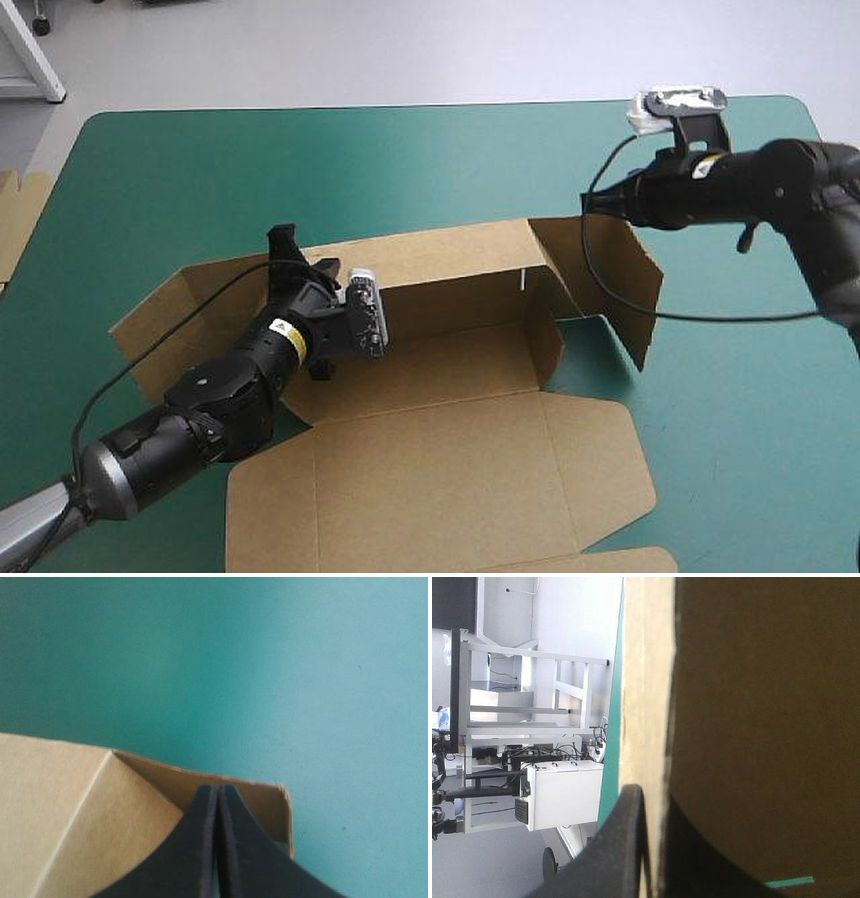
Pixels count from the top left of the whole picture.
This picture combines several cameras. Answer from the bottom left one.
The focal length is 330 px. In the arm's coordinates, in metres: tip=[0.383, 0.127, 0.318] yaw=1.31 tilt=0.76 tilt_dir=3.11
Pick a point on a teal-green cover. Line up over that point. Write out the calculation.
Teal-green cover: at (267, 657)
Going straight down, the gripper lands at: (262, 837)
Error right in the image ≈ 0.014 m
Error up in the image ≈ 0.206 m
Image right, in the arm's axes = (cos(yaw), sin(yaw)) = (cos(1.31), sin(1.31)) = (0.258, 0.966)
Image up, in the arm's axes = (-sin(yaw), cos(yaw)) = (-0.966, 0.258)
Move = error right × image right + error up × image up = 0.014 × (0.258, 0.966) + 0.206 × (-0.966, 0.258) = (-0.195, 0.067) m
New position = tip + move = (0.383, 0.127) + (-0.195, 0.067) = (0.188, 0.194) m
Length of the move = √((-0.195)² + 0.067²) = 0.206 m
Already lined up (within 0.02 m)? 0.206 ≥ 0.02, so no
